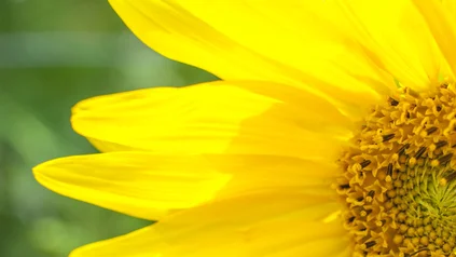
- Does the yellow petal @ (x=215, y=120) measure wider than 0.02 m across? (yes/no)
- no
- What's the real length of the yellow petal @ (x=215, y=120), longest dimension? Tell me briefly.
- Approximately 0.038 m.
